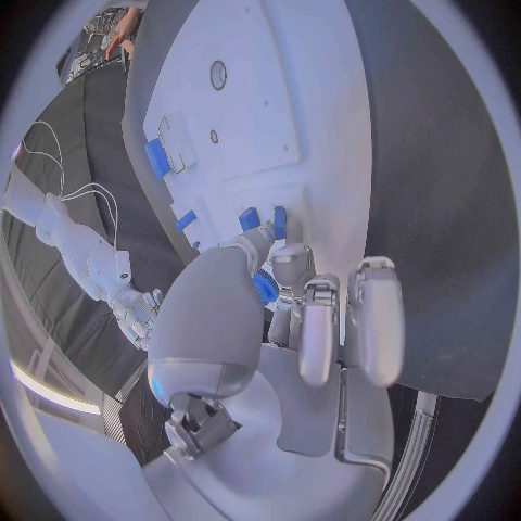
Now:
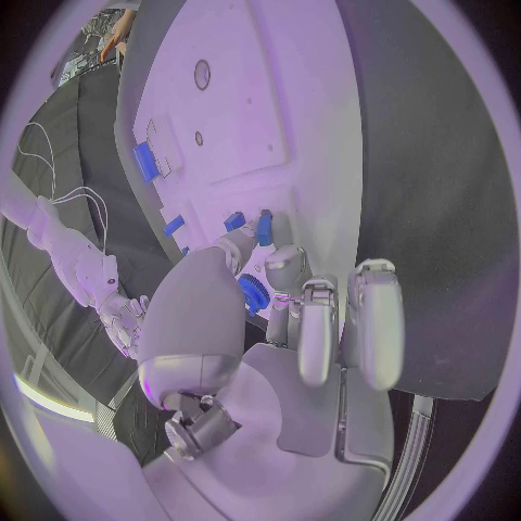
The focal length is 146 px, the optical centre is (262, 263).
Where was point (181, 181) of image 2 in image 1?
[194, 178]
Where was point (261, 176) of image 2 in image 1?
[275, 174]
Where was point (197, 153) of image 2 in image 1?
[211, 151]
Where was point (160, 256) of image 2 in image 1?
[168, 251]
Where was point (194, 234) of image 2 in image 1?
[206, 230]
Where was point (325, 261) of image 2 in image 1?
[335, 256]
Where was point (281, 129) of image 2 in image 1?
[296, 131]
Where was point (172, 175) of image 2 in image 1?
[184, 171]
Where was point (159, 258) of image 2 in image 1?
[167, 253]
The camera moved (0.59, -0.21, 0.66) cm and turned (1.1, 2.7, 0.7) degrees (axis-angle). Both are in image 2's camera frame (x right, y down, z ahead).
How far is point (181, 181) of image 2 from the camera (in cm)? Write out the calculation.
Match in image 1: (194, 178)
Lens distortion: too large to triangulate
Depth ~ 19.4 cm
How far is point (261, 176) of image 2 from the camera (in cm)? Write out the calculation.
Match in image 1: (275, 174)
Lens distortion: too large to triangulate
Depth ~ 11.7 cm
